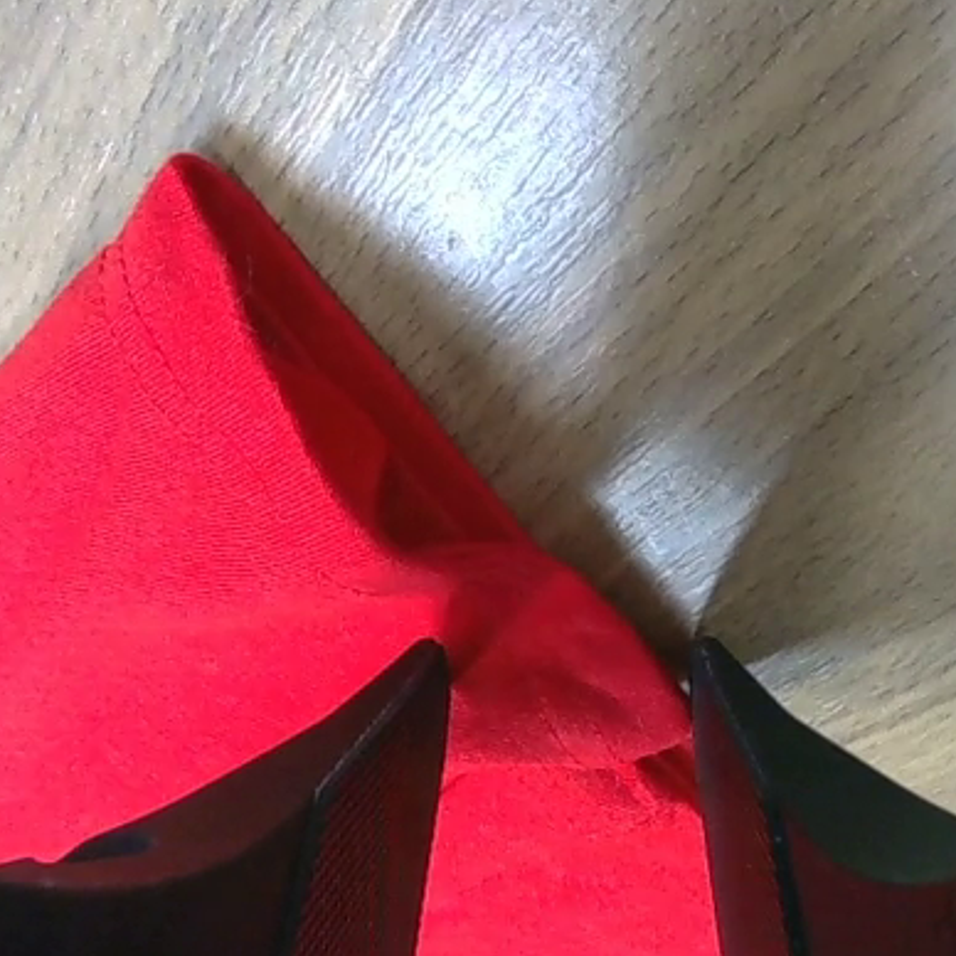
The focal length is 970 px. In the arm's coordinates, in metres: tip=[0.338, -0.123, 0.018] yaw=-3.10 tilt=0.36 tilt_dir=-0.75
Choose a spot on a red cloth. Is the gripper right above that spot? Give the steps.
Red cloth: at (188, 521)
Spot straight below the gripper: (566, 653)
Offset right in the image ~ -0.059 m
Offset up in the image ~ 0.017 m
Image right, in the arm's axes = (cos(yaw), sin(yaw)) = (cos(-3.10), sin(-3.10)) = (-0.999, -0.042)
Image up, in the arm's axes = (-sin(yaw), cos(yaw)) = (0.042, -0.999)
Move = offset right * image right + offset up * image up = -0.059 * (-0.999, -0.042) + 0.017 * (0.042, -0.999) = (0.060, -0.015) m
New position = tip + move = (0.338, -0.123) + (0.060, -0.015) = (0.398, -0.138) m
Distance to move = sqrt(0.060**2 + (-0.015)**2) = 0.062 m
Lined up (within 0.02 m)? 0.062 >= 0.02, so no
